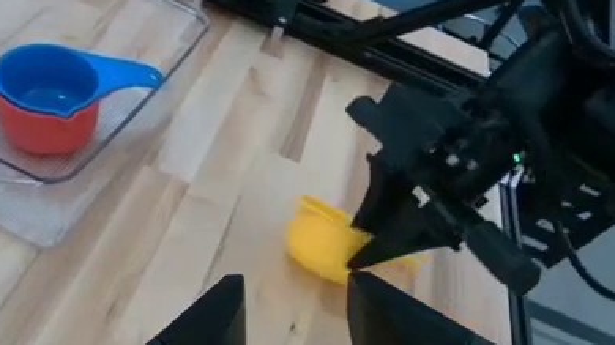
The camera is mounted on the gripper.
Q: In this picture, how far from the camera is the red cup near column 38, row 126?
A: Roughly 15.3 inches
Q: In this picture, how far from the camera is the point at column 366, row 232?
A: Roughly 15.3 inches
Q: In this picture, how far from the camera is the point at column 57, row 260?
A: Roughly 14.1 inches
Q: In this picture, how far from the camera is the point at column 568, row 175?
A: Roughly 12.9 inches
